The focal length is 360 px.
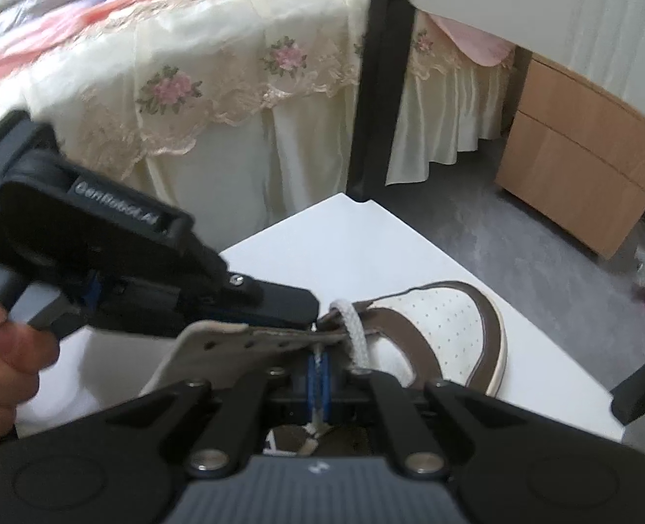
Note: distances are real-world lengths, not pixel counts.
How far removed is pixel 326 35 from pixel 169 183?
286mm

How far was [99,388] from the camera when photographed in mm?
216

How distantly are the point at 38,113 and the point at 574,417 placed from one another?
524 mm

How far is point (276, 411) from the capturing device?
0.085 m

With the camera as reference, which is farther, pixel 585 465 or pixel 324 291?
pixel 324 291

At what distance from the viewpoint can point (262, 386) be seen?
86 mm

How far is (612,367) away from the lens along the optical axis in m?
0.626

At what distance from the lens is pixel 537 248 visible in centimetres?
84.1

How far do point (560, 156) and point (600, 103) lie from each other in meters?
0.187

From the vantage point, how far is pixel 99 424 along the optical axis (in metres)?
0.059

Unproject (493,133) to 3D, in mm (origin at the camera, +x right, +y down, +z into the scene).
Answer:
(500, -374, 937)

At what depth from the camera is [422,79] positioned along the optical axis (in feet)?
1.974

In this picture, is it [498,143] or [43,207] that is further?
[498,143]

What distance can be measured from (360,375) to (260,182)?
42.4cm

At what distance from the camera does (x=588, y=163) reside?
0.673 metres

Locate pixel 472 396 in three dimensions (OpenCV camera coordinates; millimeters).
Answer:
(36, 32, 78)

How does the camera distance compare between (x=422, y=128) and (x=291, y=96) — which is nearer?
(x=291, y=96)

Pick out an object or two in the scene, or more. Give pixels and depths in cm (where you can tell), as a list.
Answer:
- white lace (355,339)
- white table (372,251): 30.4 cm
- shoe (441,330)
